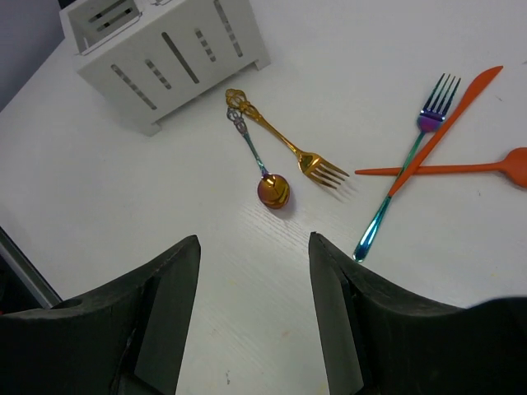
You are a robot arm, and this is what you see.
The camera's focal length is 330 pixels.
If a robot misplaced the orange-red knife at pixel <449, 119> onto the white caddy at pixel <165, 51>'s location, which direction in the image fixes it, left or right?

right

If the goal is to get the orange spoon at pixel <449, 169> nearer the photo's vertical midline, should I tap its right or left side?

right

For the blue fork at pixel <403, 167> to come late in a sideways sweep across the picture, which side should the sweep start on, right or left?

left

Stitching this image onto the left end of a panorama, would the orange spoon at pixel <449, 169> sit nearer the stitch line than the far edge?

yes

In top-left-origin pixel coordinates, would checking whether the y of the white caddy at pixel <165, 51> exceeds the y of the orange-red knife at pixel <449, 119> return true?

no

